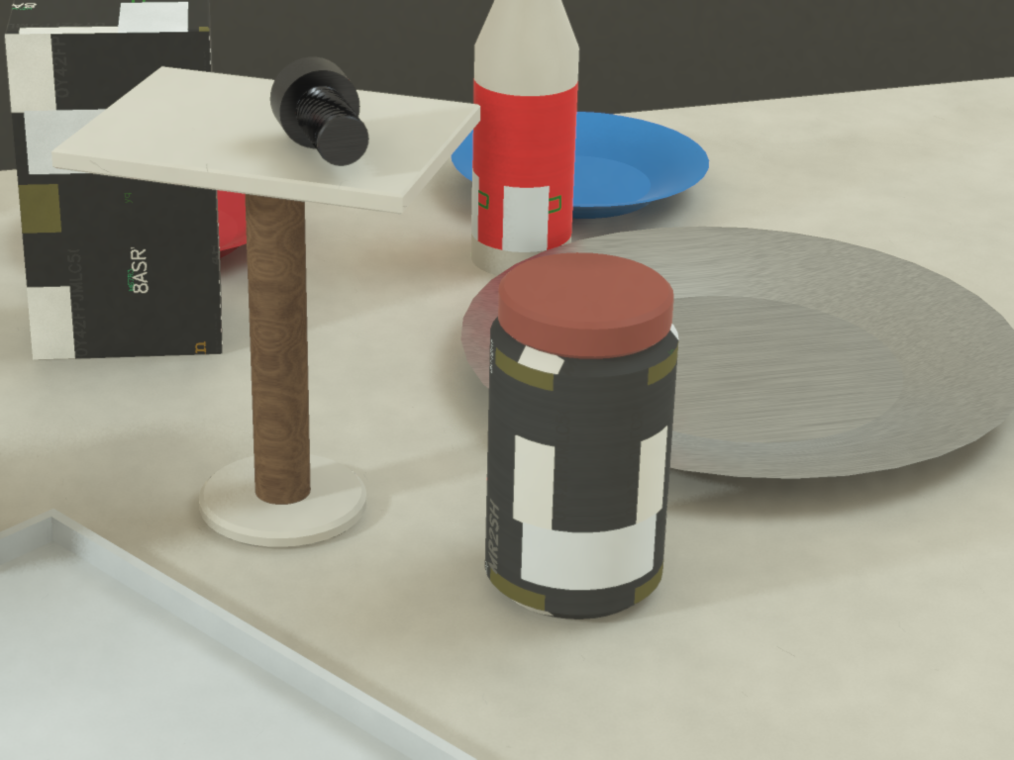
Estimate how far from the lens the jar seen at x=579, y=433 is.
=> 0.795 metres
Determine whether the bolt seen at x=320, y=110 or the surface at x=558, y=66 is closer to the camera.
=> the bolt seen at x=320, y=110
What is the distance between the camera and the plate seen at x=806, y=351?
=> 1.045 metres
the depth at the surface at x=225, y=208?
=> 1.183 metres
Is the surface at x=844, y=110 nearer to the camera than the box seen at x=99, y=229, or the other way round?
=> the box seen at x=99, y=229
